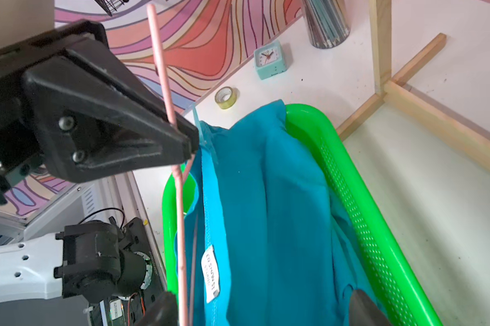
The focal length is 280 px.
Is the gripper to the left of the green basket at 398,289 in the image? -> yes
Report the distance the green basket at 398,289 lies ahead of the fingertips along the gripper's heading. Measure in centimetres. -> 12.8 cm
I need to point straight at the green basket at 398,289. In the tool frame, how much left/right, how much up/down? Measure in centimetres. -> right by 12.7 cm; down by 15.4 cm
